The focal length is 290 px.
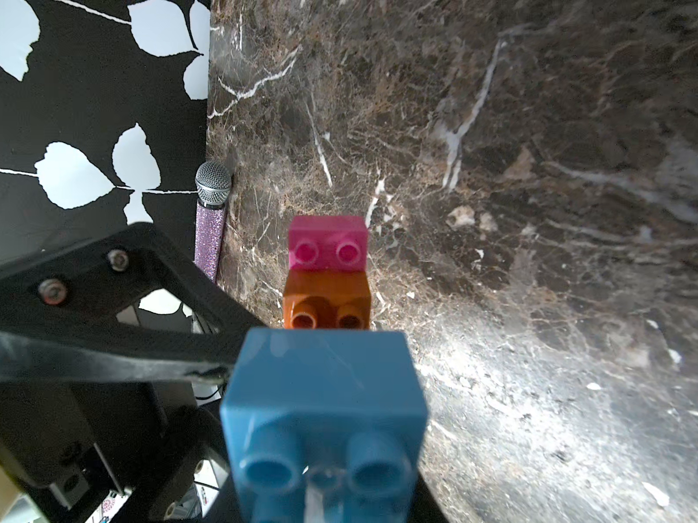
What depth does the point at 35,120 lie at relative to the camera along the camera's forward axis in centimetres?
39.0

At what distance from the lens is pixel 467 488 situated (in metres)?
0.190

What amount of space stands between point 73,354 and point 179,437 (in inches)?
3.93

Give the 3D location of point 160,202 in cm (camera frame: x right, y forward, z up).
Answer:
(-36.5, 53.2, 10.7)

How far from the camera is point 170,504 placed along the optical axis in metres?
0.124

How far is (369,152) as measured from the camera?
0.231 meters

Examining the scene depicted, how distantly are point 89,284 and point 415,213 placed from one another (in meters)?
0.178

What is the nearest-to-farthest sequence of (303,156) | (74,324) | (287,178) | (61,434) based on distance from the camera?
(74,324) → (61,434) → (303,156) → (287,178)

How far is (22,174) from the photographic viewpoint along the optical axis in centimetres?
39.8

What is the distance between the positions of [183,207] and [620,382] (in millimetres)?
638

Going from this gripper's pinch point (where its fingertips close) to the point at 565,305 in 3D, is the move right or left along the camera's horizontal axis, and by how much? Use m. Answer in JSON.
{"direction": "right", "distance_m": 0.110}

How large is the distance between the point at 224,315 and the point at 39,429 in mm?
71

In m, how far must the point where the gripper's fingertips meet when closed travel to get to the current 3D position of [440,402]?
0.131

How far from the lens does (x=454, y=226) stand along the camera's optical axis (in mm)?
186

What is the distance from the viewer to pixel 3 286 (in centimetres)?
7.0

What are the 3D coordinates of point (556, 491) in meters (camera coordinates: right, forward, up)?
(0.103, 0.156, -0.108)

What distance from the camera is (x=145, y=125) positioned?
48.0 centimetres

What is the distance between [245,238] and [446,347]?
1.008 feet

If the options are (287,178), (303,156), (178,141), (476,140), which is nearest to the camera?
(476,140)

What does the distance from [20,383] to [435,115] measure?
0.224 m

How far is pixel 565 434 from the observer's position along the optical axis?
0.152m

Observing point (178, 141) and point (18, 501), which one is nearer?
point (18, 501)

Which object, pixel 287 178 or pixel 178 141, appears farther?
pixel 178 141

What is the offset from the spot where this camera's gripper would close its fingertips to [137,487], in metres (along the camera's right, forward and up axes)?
(-0.087, 0.028, -0.043)

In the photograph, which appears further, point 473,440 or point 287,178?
point 287,178

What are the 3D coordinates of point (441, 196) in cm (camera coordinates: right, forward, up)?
(5.6, 19.1, 3.7)

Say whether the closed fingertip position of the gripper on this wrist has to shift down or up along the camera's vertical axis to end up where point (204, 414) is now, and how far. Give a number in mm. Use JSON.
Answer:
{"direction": "down", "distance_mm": 28}
